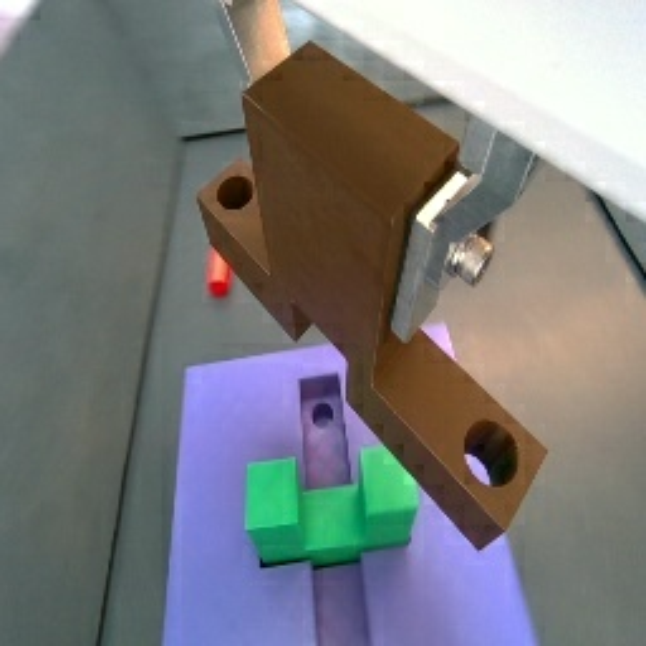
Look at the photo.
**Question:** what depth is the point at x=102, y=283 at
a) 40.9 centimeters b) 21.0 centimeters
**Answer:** a

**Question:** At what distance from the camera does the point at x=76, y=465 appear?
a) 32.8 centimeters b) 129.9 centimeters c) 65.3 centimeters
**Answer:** a

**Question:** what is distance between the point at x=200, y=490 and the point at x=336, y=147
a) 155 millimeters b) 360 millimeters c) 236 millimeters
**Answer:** c

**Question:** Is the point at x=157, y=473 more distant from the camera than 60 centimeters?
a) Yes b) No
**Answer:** b

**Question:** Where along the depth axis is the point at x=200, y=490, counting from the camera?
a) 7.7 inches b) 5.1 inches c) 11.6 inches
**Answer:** c

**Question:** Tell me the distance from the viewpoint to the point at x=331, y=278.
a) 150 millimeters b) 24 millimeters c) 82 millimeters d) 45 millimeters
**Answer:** a

